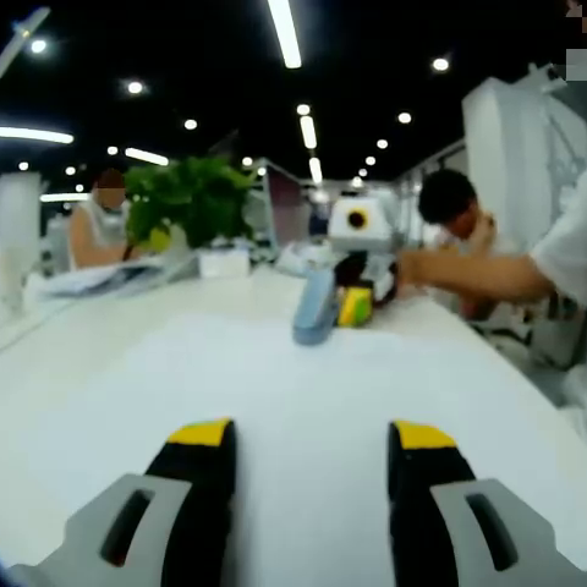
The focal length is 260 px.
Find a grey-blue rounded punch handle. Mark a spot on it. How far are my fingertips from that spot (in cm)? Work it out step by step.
Where the fingertips would meet: at (315, 404), depth ≈ 12.4 cm
Grey-blue rounded punch handle: at (314, 317), depth ≈ 20.2 cm
Ahead = object depth − fingertip depth = 20.2 − 12.4 = 7.8 cm
Right of the fingertips ≈ -0.2 cm
Down from the fingertips ≈ -4.0 cm
Straight-line distance = √(ahead² + right² + down²) = √(7.8² + (-0.2)² + (-4.0)²) = 8.8 cm
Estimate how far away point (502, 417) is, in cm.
11.9
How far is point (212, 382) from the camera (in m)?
0.16
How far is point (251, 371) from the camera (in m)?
0.18
